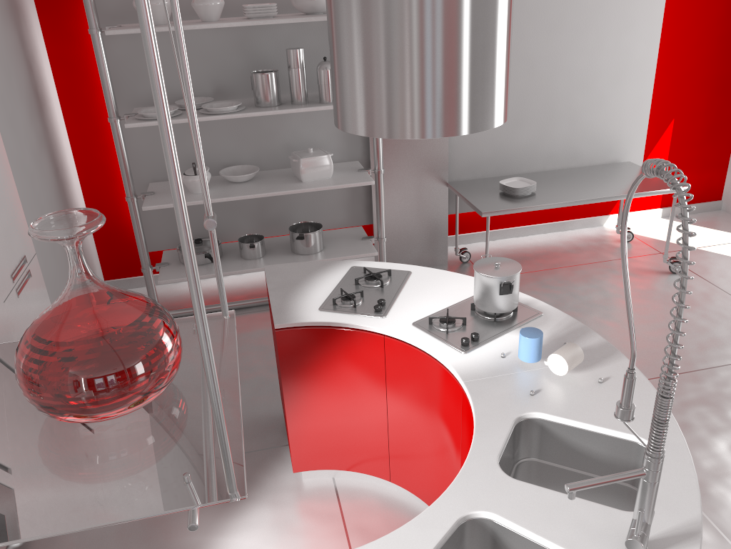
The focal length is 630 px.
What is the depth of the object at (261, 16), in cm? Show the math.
Edge pixels: (244, 16), (277, 14)
Real size ~ 19.9 cm
Size in the image = sqrt((277 - 244)**2 + (16 - 14)**2) = 33 px
Distance = focal length * real size / size in the image = 630 * 19.9 / 33 = 379.9 cm
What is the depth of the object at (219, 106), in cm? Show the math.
Edge pixels: (202, 108), (242, 105)
Real size ~ 24.8 cm
Size in the image = sqrt((242 - 202)**2 + (108 - 105)**2) = 40 px
Distance = focal length * real size / size in the image = 630 * 24.8 / 40 = 390.6 cm
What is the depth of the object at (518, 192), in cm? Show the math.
Edge pixels: (500, 191), (535, 191)
Real size ~ 25.1 cm
Size in the image = 535 - 500 = 35 px
Distance = focal length * real size / size in the image = 630 * 25.1 / 35 = 451.8 cm
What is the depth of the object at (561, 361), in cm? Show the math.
Edge pixels: (550, 370), (580, 347)
Real size ~ 12.8 cm
Size in the image = sqrt((580 - 550)**2 + (370 - 347)**2) = 38 px
Distance = focal length * real size / size in the image = 630 * 12.8 / 38 = 212.2 cm
